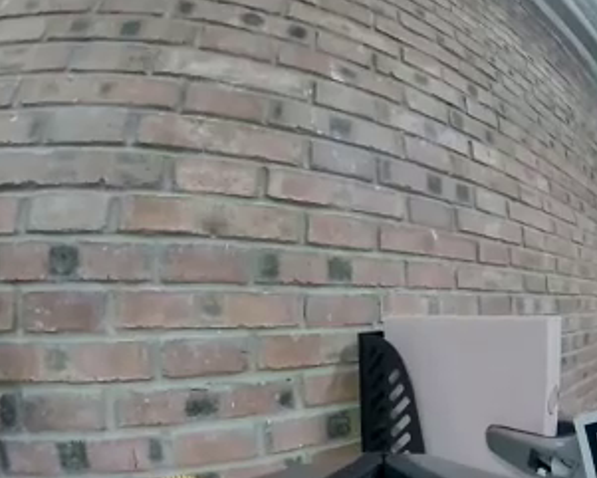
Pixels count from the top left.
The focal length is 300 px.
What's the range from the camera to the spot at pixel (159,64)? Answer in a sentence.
The camera is 0.437 m from the spot at pixel (159,64).
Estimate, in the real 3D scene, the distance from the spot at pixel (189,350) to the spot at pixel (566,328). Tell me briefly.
Approximately 0.955 m.
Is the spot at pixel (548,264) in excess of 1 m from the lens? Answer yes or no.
no
